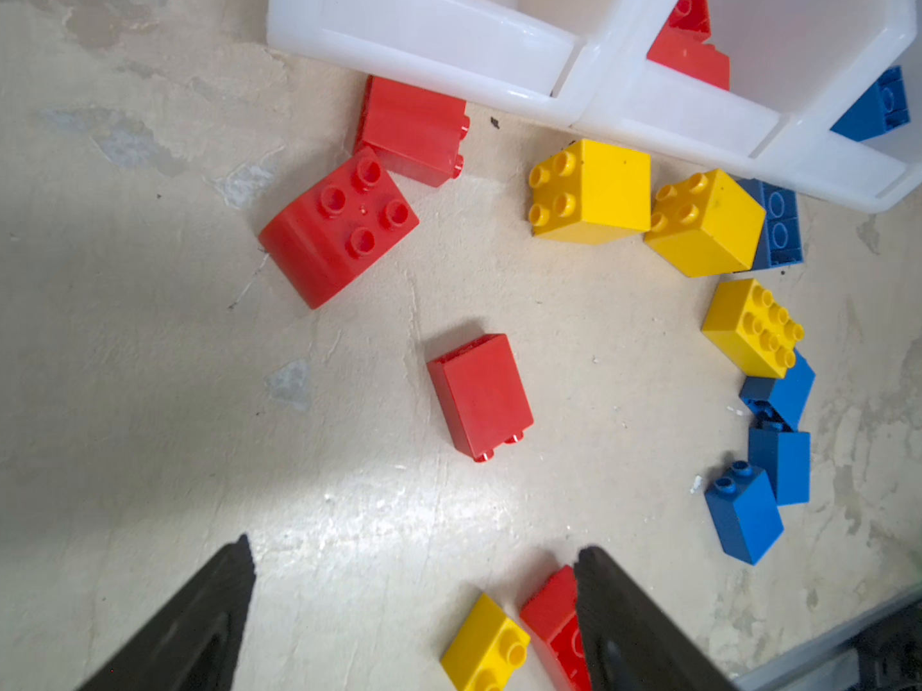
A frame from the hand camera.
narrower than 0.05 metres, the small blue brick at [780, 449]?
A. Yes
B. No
A

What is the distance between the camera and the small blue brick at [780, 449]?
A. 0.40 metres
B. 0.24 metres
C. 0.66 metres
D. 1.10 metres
B

